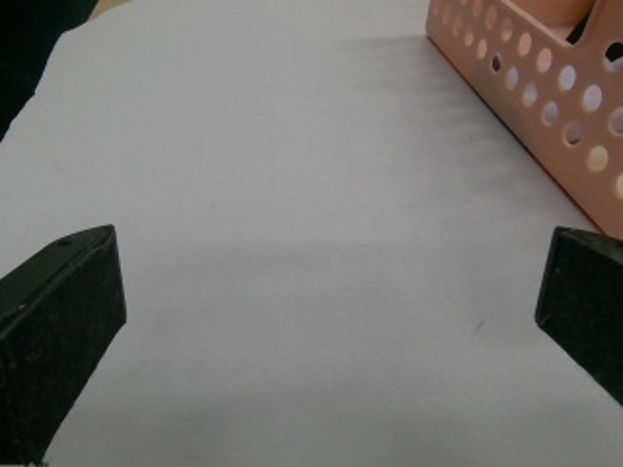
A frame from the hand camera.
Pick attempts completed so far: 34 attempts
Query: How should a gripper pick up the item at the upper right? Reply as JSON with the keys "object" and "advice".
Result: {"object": "peach plastic basket", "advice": "Pinch the rim or a side wall gently, keep it level while lifting, and avoid squeezing hard enough to bend the plastic."}
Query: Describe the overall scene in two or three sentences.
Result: A mostly bare, pale grey-white surface fills the view, with dark gripper fingers at the left and right edges. Part of a peach-coloured plastic container sits at the upper right. A dark shape is also partly visible in the upper left corner.
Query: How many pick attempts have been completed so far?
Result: 34 attempts
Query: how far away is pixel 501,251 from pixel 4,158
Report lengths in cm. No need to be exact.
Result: 23
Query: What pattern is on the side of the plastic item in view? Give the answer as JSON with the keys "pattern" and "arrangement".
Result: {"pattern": "round holes", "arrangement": "rows"}
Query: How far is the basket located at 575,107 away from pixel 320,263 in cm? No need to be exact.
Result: 12
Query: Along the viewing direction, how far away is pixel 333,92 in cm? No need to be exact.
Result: 24
